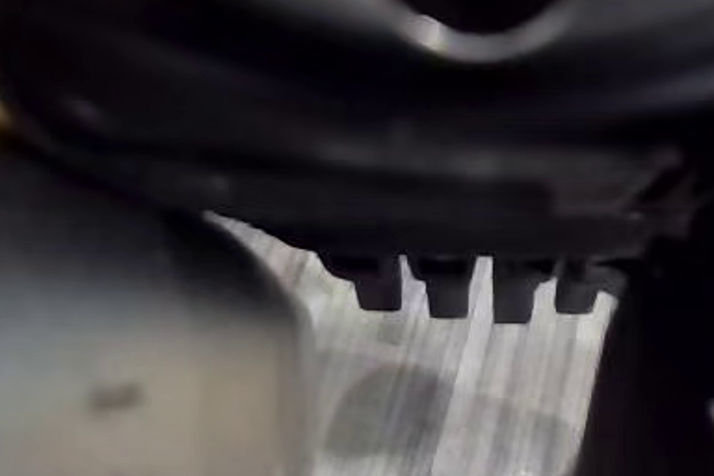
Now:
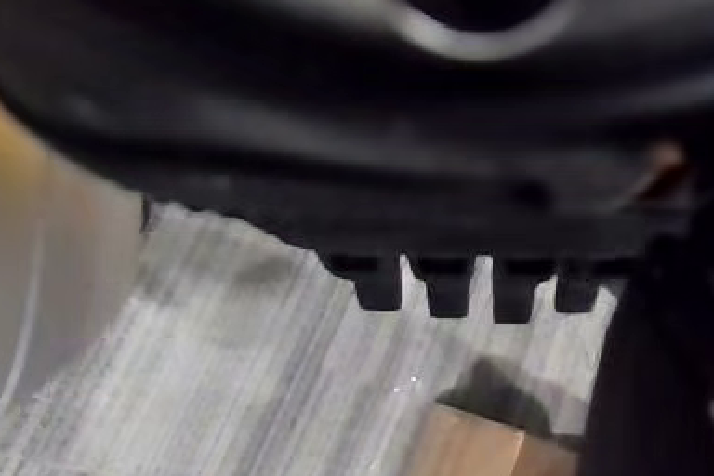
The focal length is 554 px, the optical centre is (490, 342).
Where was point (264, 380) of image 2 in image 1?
out of view
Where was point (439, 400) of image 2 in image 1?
out of view
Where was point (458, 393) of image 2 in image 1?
out of view
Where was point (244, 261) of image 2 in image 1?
[348, 382]
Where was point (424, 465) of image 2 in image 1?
out of view
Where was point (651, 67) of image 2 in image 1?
on the gripper
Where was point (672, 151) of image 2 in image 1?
on the gripper
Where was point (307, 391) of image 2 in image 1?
out of view
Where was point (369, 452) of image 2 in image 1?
out of view
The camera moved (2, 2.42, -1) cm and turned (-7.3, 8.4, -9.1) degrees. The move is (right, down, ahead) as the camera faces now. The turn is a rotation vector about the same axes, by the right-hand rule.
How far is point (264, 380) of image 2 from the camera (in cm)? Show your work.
In image 1: out of view, so can't triangulate
Estimated depth: about 66.2 cm
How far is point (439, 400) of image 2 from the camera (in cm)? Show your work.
In image 1: out of view, so can't triangulate
Estimated depth: about 82.1 cm
